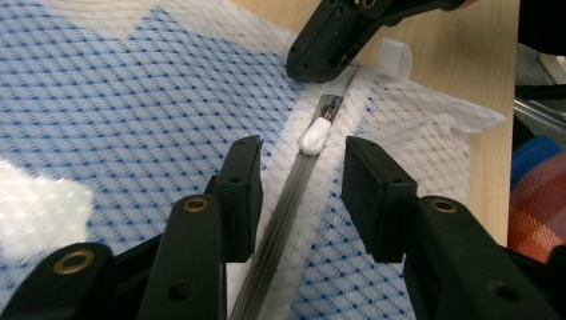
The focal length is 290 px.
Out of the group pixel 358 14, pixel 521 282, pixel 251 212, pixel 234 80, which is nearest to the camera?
pixel 521 282

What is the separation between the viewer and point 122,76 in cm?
13.3

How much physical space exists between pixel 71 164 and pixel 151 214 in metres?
0.038

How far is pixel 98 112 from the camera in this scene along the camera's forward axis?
0.125m

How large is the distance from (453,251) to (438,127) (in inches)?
4.48

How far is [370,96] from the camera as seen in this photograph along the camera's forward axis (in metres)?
0.150

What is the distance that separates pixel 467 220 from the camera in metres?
0.061

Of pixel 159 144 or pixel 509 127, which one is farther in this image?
pixel 509 127

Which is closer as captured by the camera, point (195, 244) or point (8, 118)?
point (195, 244)

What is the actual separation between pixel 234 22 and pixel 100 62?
2.74 inches

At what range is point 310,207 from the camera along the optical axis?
125mm

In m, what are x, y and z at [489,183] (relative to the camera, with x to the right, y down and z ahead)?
(0.110, 0.012, 0.153)

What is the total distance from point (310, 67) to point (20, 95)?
0.411ft

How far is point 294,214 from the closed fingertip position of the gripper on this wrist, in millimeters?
19

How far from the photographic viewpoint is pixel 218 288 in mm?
49

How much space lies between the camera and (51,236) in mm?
105

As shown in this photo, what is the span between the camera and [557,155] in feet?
0.576

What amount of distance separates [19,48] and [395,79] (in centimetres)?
18.0

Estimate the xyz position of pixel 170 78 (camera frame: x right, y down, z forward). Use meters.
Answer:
(-0.054, -0.039, 0.137)

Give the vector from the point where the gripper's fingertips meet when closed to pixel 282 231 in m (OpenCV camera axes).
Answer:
(-0.010, 0.022, 0.006)

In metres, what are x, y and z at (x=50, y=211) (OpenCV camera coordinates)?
(-0.088, 0.019, 0.108)

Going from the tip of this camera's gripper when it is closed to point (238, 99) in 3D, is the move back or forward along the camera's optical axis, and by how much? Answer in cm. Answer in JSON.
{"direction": "forward", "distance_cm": 2.6}

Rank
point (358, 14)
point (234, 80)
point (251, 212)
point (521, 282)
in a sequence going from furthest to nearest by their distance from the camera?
1. point (234, 80)
2. point (358, 14)
3. point (251, 212)
4. point (521, 282)

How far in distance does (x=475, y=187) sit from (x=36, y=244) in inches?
7.71

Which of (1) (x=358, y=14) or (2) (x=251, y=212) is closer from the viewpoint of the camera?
(2) (x=251, y=212)

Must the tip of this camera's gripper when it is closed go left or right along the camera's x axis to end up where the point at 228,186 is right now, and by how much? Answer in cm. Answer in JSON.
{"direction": "left", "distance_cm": 2.4}

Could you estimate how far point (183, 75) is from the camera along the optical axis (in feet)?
0.455
